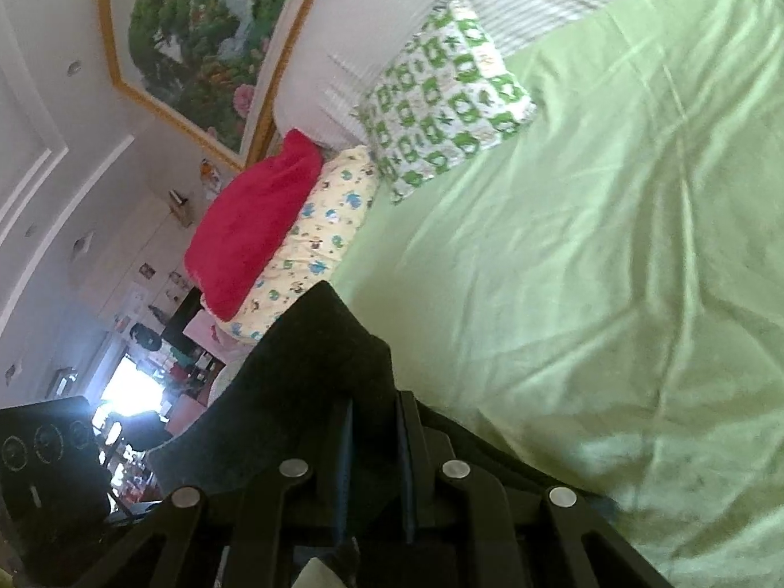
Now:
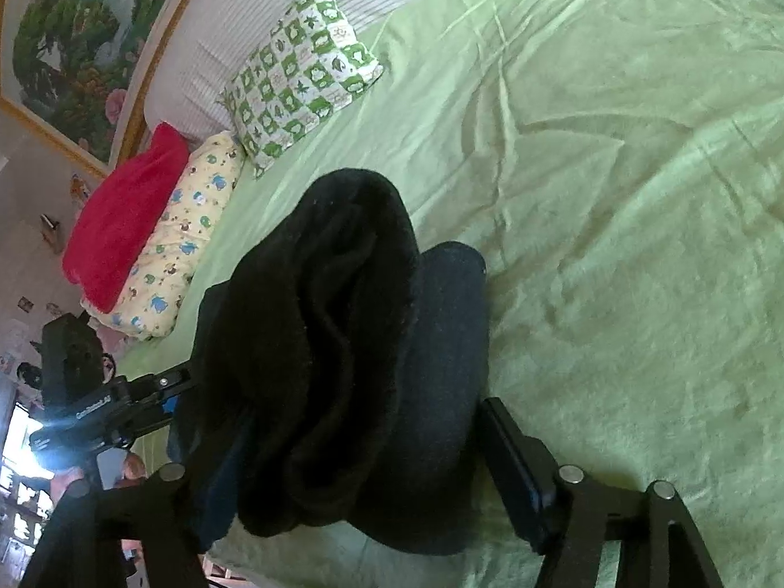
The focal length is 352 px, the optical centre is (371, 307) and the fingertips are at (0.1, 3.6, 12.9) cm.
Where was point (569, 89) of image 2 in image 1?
[768, 255]
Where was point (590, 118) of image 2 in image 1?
out of view
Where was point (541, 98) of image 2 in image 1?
[734, 253]
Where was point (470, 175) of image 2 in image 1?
[635, 338]
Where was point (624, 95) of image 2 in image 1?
out of view
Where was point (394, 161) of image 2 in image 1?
[551, 262]
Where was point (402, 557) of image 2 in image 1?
out of view
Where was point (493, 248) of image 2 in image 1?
[631, 481]
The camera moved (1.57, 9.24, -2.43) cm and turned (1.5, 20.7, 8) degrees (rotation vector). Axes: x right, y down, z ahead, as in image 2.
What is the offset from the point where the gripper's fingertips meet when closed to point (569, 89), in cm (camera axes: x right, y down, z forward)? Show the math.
In image 1: (768, 255)
Lens distortion: too large to triangulate
Depth by eye ~ 16.4 cm
Right of the camera ~ 12.5 cm
Down from the camera ~ -13.7 cm
From the fingertips = (right, down, depth) - fingertips = (12.5, -13.7, 16.4) - (0.1, 3.6, 12.9) = (12.4, -17.3, 3.5) cm
Would closing now pinch that exact spot? no
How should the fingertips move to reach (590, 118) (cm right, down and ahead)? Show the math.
In image 1: out of view, so can't triangulate
Depth by eye ~ 14.1 cm
Right of the camera ~ 11.7 cm
Down from the camera ~ -10.1 cm
From the fingertips = (right, down, depth) - fingertips = (11.7, -10.1, 14.1) - (0.1, 3.6, 12.9) = (11.6, -13.7, 1.2) cm
Would closing now pinch that exact spot? no
